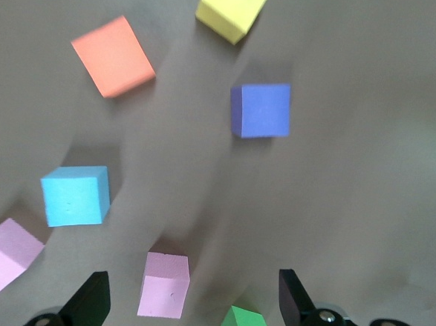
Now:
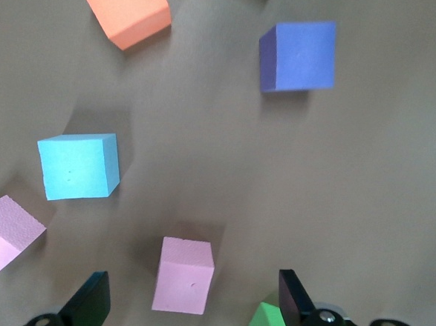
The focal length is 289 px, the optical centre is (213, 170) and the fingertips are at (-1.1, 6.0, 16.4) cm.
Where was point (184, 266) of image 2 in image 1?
[165, 279]
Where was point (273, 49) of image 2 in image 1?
[240, 104]
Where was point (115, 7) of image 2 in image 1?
[108, 71]
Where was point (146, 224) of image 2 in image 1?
[133, 241]
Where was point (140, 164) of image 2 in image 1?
[128, 191]
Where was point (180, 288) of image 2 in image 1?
[161, 297]
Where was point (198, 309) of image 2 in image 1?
[176, 314]
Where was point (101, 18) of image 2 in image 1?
[96, 80]
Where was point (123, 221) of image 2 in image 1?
[113, 239]
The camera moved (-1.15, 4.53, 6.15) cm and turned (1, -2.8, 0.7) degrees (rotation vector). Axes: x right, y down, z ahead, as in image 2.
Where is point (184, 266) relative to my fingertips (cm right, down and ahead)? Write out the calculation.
Match in image 1: (165, 279)
Lens distortion: small
Corrected for the turn = (165, 279) rotated by (-1, 2.8, -0.7) degrees = (180, 285)
Parallax in y = 285 − 266 = 19 px
Pixels from centre = 285 − 170 = 115 px
Depth = (focal length × move down − pixels from centre × move ahead) ÷ parallax = (289 × 4.53 − 115 × 6.15) ÷ 19 = (1309.17 − 707.25) ÷ 19 = 601.92 ÷ 19 = 31.7 cm
Right of the camera = (x − centre x) × depth ÷ focal length = (184 − 213) × 31.7 ÷ 289 = -3.2 cm
Down from the camera = (y − centre y) × depth ÷ focal length = (266 − 170) × 31.7 ÷ 289 = 10.5 cm
Offset = (right, down, depth) − fingertips = (-3.2, 10.5, 31.7) − (-1.1, 6.0, 16.4) = (-2.1, 4.5, 15.3) cm
Would closing now pinch that exact spot? no
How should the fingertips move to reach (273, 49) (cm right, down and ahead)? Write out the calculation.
Match in image 1: (240, 104)
Lens distortion: small
Corrected for the turn = (240, 104) rotated by (-1, 2.8, -0.7) degrees = (253, 109)
Parallax in y = 109 − 49 = 60 px
Pixels from centre = 109 − 170 = -61 px
Depth = (focal length × move down − pixels from centre × move ahead) ÷ parallax = (289 × 4.53 − (-61) × 6.15) ÷ 60 = (1309.17 − (-375.15)) ÷ 60 = 1684.32 ÷ 60 = 28.1 cm
Right of the camera ≈ 5.9 cm
Down from the camera ≈ -11.9 cm
Offset = (right, down, depth) − fingertips = (5.9, -11.9, 28.1) − (-1.1, 6.0, 16.4) = (7.0, -17.9, 11.7) cm
Would closing now pinch that exact spot? no
